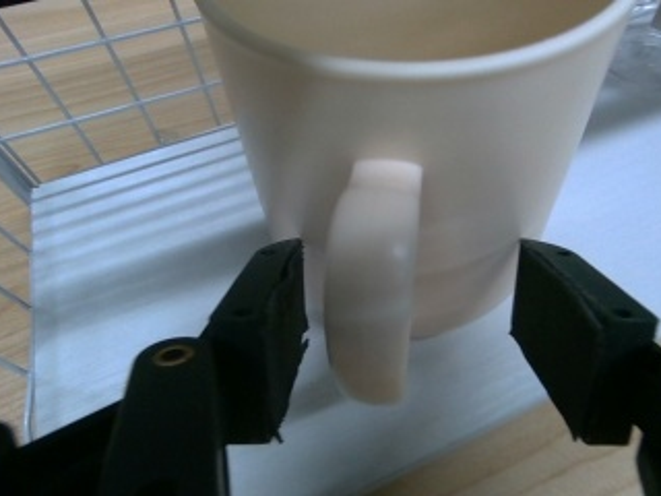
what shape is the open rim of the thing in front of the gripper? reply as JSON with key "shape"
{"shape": "round"}

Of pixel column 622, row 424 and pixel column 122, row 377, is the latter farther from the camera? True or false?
true

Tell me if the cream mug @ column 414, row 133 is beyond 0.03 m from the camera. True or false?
true

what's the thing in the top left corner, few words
a wire grid panel

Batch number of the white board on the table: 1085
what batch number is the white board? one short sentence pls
The white board's batch number is 1085.

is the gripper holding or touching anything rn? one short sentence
The jaws are open on either side of a mug's handle, but they don't look closed on it.

